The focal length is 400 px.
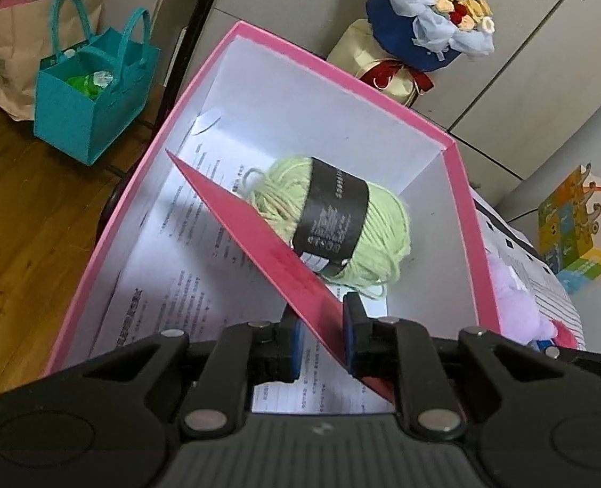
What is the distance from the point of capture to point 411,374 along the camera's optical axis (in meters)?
0.076

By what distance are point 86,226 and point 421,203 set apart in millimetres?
889

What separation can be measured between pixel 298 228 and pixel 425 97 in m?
0.871

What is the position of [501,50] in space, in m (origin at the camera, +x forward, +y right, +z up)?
(0.816, 0.501, 0.476)

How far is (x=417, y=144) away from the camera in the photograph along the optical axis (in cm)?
31.9

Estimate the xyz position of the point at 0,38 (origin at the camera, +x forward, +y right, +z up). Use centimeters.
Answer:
(60.3, -67.9, 43.4)

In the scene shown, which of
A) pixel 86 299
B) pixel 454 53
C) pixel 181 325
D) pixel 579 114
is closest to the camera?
pixel 86 299

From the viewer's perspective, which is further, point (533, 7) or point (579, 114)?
point (579, 114)

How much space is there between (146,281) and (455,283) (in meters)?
0.200

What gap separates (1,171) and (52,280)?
1.191ft

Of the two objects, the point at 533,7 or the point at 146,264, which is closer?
the point at 146,264

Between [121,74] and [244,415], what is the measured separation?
0.859 metres

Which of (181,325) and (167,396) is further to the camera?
(181,325)

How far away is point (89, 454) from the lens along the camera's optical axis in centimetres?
5.0

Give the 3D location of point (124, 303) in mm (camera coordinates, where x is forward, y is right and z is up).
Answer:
(221, -105, -37)

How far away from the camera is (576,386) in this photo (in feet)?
0.199

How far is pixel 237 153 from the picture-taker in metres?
0.335

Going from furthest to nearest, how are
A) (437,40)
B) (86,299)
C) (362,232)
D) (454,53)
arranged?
(454,53) → (437,40) → (362,232) → (86,299)

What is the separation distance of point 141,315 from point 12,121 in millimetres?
1123

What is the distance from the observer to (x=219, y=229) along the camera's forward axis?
0.288 metres

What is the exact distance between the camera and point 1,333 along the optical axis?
0.675m

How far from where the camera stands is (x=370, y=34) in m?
0.687

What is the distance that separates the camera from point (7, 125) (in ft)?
2.994
